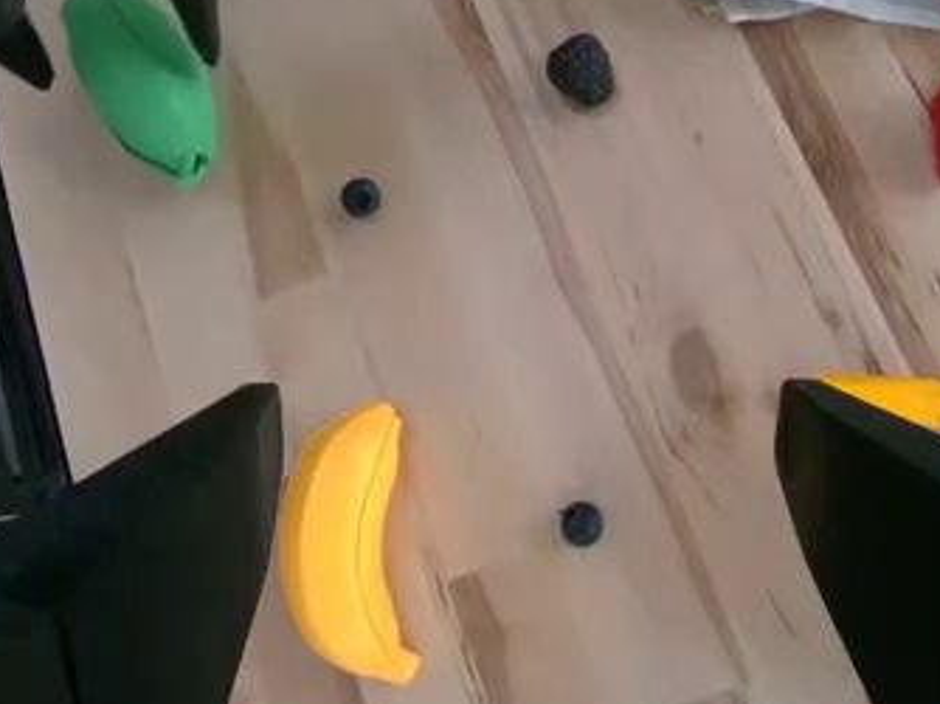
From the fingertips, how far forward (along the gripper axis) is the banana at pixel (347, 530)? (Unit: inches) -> In the pointing direction, the distance still to close between the jaws and the banana at pixel (347, 530) is 7 in.
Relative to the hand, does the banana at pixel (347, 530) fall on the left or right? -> Aligning the TCP with the banana at pixel (347, 530) requires a shift to the left.
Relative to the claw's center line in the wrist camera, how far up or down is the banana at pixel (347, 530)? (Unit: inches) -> Looking through the wrist camera, the vertical separation between the gripper's forward line and the banana at pixel (347, 530) is 6 in down.
